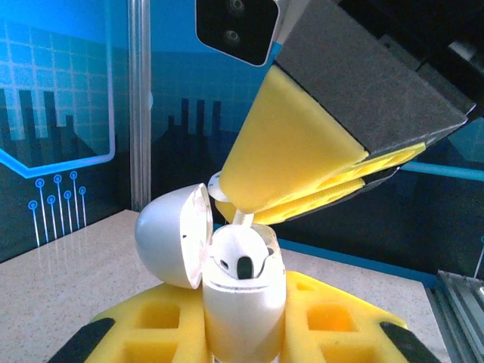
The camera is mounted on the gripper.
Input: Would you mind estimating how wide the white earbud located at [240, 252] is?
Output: Approximately 0.014 metres.
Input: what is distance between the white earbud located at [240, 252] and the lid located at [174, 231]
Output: 0.016 metres or so.
